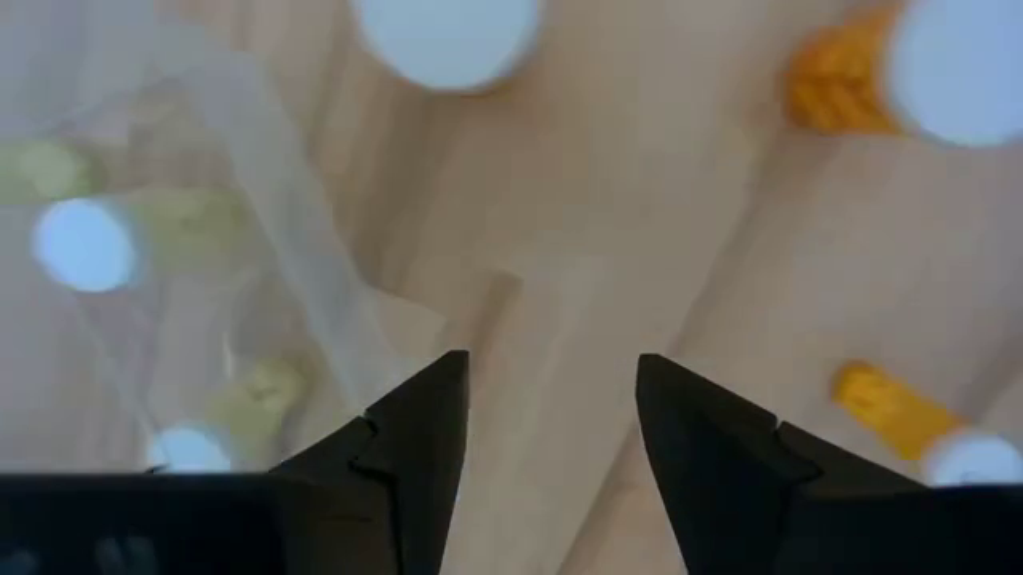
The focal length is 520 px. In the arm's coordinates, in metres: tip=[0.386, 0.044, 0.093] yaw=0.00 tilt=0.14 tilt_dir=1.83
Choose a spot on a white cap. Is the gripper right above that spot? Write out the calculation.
White cap: at (83, 245)
Spot straight below the gripper: (551, 287)
Offset right in the image: about -0.131 m
Offset up in the image: about 0.026 m
Image right, in the arm's axes = (cos(yaw), sin(yaw)) = (cos(0.00), sin(0.00)) = (1.000, 0.000)
Image up, in the arm's axes = (-sin(yaw), cos(yaw)) = (0.000, 1.000)
Move = offset right * image right + offset up * image up = -0.131 * (1.000, 0.000) + 0.026 * (0.000, 1.000) = (-0.131, 0.026) m
Target = tip + move = (0.386, 0.044) + (-0.131, 0.026) = (0.255, 0.070) m
Distance to move = sqrt((-0.131)^2 + 0.026^2) = 0.134 m
Lined up (within 0.02 m)? 0.134 >= 0.02, so no
